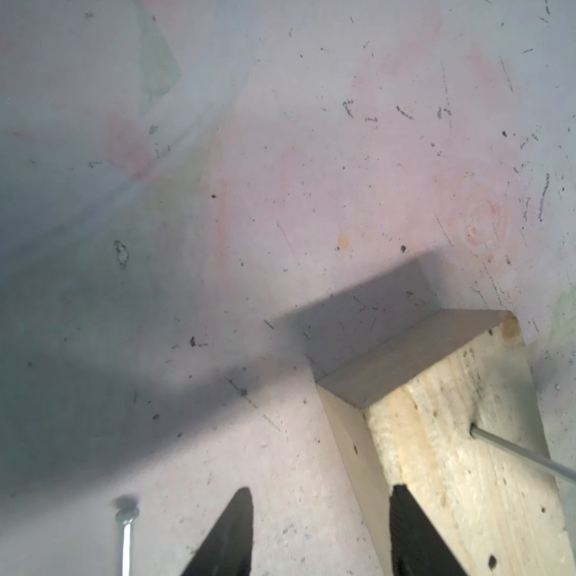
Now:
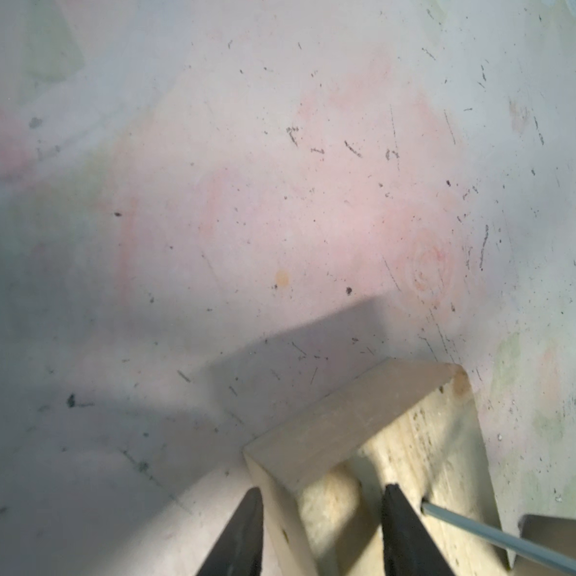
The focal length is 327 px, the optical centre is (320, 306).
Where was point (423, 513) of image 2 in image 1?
[472, 436]
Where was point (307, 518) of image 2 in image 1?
[373, 428]
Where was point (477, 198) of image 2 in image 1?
[536, 147]
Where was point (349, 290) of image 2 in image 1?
[403, 248]
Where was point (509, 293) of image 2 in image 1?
[571, 244]
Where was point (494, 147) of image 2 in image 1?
[557, 88]
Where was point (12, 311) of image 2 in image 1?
[150, 275]
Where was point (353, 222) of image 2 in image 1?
[406, 184]
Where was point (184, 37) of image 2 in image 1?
[252, 34]
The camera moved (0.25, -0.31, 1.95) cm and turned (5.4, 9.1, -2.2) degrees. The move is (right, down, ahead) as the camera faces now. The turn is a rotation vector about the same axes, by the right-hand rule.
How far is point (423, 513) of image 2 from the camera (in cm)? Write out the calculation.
Same point in image 1: (472, 436)
Lens distortion: small, but non-square pixels can throw off triangulation
Depth ~ 10.2 cm
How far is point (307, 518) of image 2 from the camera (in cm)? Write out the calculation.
Same point in image 1: (373, 428)
Lens distortion: small, but non-square pixels can throw off triangulation
Depth ~ 8.0 cm
